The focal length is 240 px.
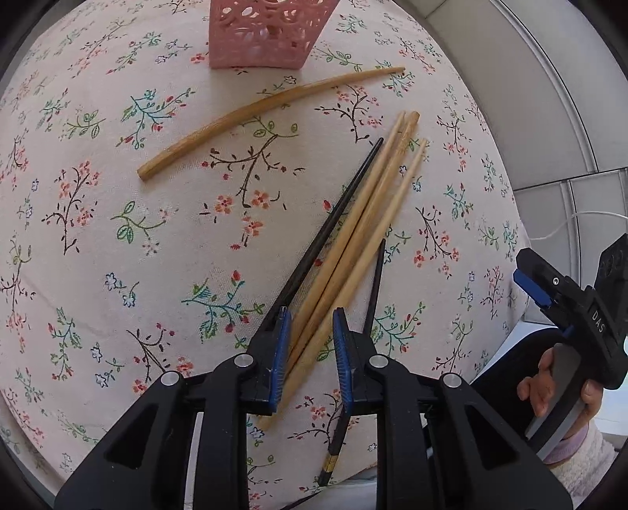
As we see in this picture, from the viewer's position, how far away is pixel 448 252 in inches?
6.80

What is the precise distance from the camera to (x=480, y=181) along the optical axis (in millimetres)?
197

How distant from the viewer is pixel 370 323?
14.2 centimetres

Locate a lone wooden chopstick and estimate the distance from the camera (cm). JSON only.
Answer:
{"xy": [254, 110], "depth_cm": 12.1}

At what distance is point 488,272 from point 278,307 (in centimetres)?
20.4

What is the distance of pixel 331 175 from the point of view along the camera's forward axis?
141 mm

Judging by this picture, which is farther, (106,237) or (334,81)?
(334,81)

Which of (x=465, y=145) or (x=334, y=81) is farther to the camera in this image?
(x=465, y=145)

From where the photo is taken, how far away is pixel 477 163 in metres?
0.198

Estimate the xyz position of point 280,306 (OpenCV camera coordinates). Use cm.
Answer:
(-1.8, 2.7, 12.7)

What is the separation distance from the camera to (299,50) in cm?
11.6

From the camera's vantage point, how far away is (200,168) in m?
0.115

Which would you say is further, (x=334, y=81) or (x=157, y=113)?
(x=334, y=81)

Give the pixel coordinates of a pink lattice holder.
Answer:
(267, 33)

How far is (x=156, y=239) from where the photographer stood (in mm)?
107

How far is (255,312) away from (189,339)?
4.0 centimetres

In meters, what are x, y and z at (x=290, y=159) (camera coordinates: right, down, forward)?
(-0.014, -0.056, 0.132)

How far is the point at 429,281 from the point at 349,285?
0.070 metres

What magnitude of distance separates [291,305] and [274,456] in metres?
0.110
